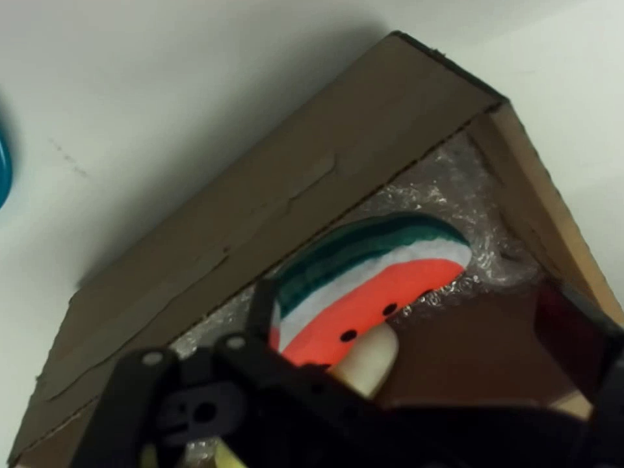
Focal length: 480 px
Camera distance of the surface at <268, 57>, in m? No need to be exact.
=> approx. 0.24 m
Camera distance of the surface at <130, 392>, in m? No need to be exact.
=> approx. 0.10 m
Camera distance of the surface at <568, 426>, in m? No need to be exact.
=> approx. 0.09 m
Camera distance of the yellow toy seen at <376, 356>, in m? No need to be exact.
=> approx. 0.30 m
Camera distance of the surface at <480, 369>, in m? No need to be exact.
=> approx. 0.29 m
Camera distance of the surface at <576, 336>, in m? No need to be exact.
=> approx. 0.13 m
